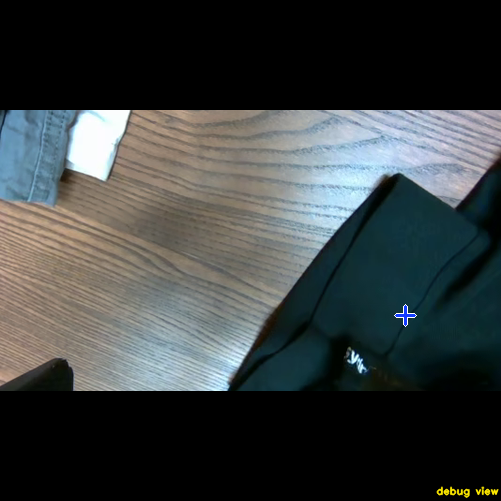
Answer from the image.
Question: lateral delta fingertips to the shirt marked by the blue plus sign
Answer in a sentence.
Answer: Compared with the fingertips, the shirt marked by the blue plus sign sits off to the side by 13.0 cm to the right.

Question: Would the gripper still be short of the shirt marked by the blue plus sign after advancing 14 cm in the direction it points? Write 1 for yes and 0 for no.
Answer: 0

